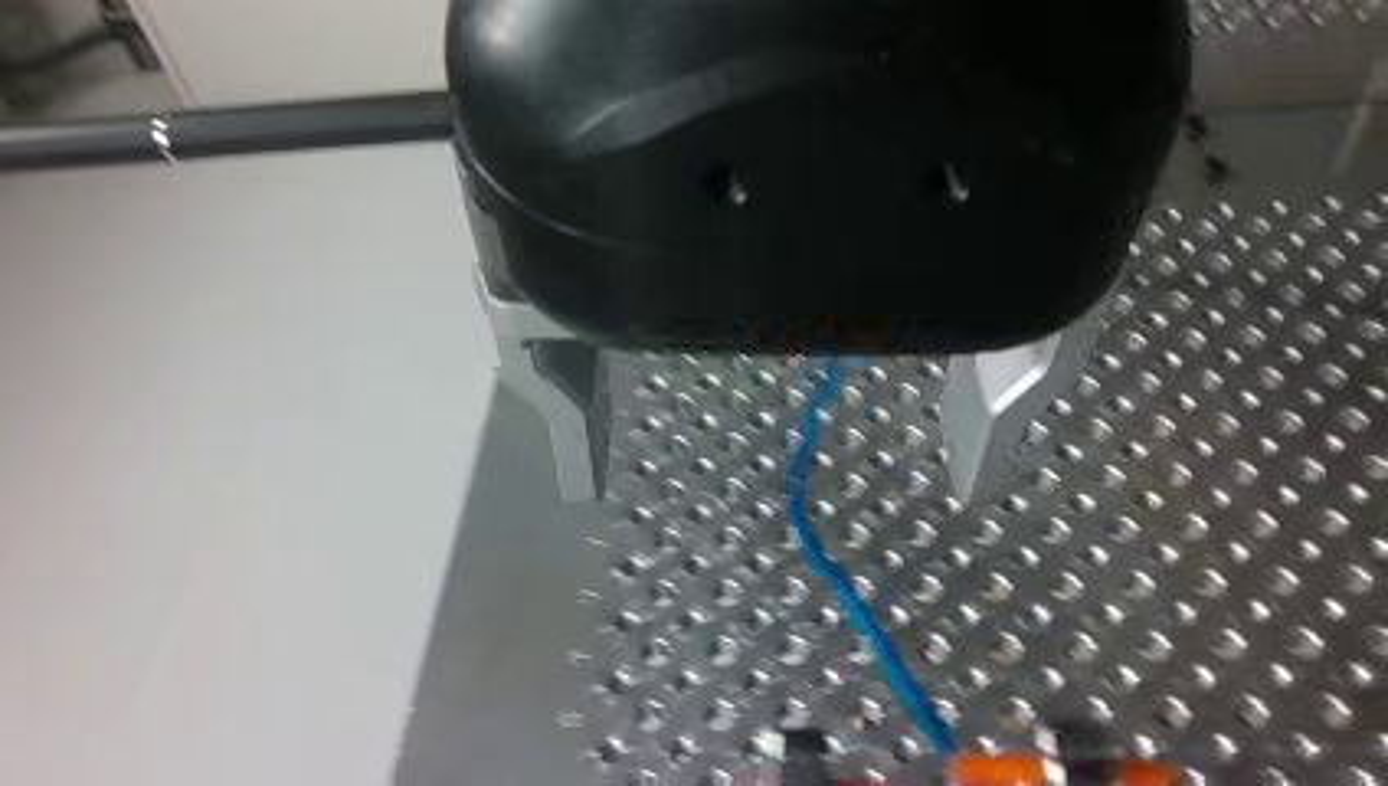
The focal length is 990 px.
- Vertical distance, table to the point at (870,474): 0.0 cm
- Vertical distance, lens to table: 26.4 cm
